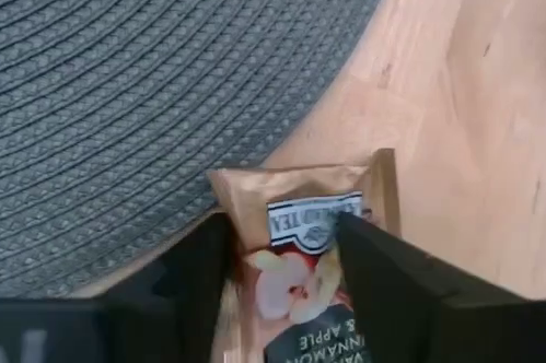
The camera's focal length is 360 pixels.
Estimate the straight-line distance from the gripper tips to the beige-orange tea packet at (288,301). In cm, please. 2.2
